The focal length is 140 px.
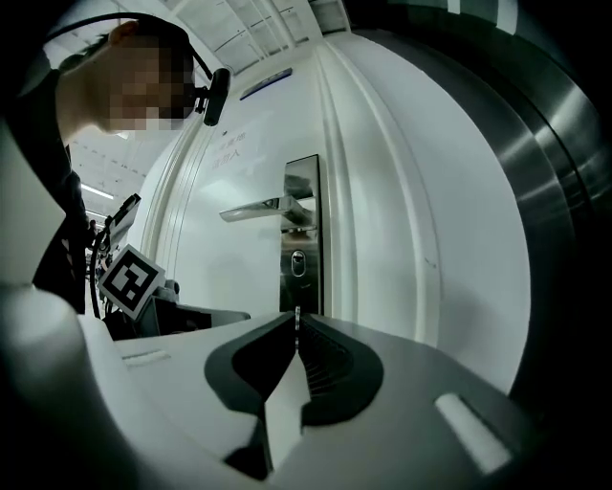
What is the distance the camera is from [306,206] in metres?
0.230

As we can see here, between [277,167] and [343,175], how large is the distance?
16.5 cm

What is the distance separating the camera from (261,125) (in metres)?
0.362

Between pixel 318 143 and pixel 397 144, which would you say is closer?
pixel 397 144

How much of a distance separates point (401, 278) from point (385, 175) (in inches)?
4.86

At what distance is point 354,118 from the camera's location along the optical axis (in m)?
0.196

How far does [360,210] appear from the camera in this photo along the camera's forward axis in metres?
0.171

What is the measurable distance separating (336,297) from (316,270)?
0.045 m

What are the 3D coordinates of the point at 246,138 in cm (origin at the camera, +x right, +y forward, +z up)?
(-18.0, 37.5, 32.1)

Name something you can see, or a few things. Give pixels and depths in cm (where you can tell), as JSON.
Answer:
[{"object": "door lock", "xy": [298, 263], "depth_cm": 21.3}, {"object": "thin key", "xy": [298, 314]}]

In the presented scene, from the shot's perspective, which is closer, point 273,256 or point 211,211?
point 273,256

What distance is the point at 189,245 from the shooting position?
1.233 ft

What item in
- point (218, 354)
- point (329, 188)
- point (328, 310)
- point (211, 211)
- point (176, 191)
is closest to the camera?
point (218, 354)

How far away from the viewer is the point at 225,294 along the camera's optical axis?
0.916 feet

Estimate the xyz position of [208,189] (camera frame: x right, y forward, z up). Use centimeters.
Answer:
(-29.9, 39.1, 16.6)

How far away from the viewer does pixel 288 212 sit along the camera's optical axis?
194 millimetres

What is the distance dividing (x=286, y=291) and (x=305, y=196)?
0.156 m

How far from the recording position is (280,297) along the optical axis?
0.697 ft
